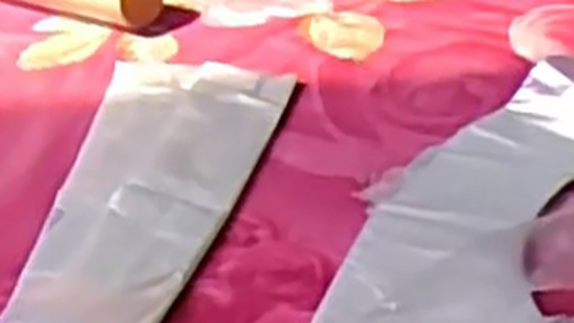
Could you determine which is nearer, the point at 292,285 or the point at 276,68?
the point at 292,285

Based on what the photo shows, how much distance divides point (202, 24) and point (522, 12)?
0.600 ft

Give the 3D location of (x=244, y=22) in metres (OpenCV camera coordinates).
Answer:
(-0.024, -0.080, 0.713)

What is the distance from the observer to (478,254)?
0.491 metres

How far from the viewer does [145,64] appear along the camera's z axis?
682mm

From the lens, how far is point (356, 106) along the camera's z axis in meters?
0.628

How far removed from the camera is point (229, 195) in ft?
1.849

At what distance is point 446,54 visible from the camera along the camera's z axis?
2.148 feet

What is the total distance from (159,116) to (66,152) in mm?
51

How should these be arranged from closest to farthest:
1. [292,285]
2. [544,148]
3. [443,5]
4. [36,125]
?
[292,285] < [544,148] < [36,125] < [443,5]

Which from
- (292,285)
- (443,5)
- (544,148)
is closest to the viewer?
(292,285)

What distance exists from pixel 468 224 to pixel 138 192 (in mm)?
151

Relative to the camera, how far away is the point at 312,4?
723mm

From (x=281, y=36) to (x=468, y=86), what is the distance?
4.80 inches

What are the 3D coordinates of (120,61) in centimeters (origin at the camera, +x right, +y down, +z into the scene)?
(-9.2, -5.5, 68.2)

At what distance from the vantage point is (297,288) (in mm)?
505

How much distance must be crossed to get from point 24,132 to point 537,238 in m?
0.273

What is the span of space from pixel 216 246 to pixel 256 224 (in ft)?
0.072

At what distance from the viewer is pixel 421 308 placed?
1.541ft

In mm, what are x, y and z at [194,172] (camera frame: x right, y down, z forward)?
(-43, 5, 574)

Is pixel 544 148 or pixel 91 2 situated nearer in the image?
pixel 544 148

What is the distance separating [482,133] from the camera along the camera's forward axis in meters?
0.576

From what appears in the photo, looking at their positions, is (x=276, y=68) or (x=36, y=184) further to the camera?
(x=276, y=68)
